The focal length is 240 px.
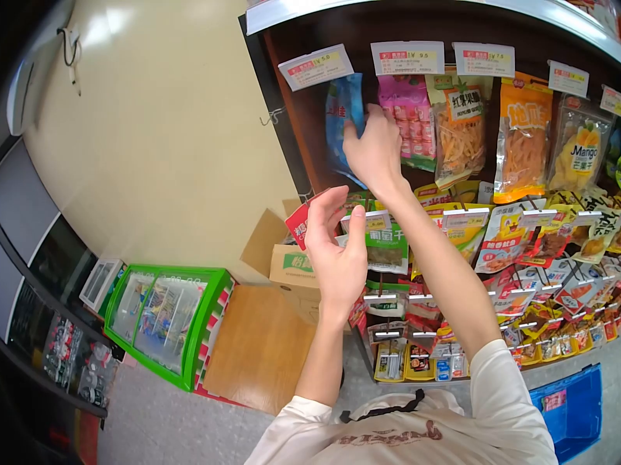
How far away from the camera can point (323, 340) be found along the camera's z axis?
29.1cm

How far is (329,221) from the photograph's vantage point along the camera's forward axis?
1.117 ft

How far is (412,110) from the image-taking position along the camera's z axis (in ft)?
1.012

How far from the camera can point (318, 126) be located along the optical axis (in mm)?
454

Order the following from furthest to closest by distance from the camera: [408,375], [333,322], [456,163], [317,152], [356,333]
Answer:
[408,375], [356,333], [317,152], [456,163], [333,322]

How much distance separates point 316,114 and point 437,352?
3.856 ft

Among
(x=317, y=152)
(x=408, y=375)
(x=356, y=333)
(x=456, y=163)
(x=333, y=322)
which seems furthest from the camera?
(x=408, y=375)

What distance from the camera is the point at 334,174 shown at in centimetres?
50.9

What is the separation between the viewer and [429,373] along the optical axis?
3.357 feet

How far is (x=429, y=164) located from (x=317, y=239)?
0.256 m

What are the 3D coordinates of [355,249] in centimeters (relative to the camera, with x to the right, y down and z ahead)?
(5.0, 1.9, 26.2)

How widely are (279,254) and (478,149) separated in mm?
585

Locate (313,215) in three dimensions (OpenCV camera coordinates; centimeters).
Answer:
(0.4, -2.1, 28.4)

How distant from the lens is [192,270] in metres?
1.290

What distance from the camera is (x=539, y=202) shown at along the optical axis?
314mm

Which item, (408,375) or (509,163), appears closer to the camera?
(509,163)

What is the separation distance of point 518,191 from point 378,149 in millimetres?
294

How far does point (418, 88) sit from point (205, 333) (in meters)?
1.196

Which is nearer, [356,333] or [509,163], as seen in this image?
[509,163]

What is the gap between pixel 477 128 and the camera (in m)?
0.299

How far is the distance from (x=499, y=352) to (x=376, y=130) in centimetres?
33.9

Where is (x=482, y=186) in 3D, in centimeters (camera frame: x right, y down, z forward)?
(36.7, -10.5, 40.9)
